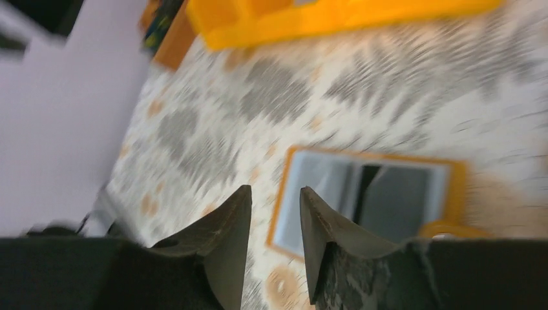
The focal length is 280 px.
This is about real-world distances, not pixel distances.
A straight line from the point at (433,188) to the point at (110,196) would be 700 mm long.
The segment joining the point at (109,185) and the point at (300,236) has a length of 628 mm.
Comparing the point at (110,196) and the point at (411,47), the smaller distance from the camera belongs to the point at (411,47).
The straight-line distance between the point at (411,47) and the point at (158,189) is 441 mm.
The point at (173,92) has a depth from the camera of 546 mm.
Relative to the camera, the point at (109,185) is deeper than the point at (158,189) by 199 mm.
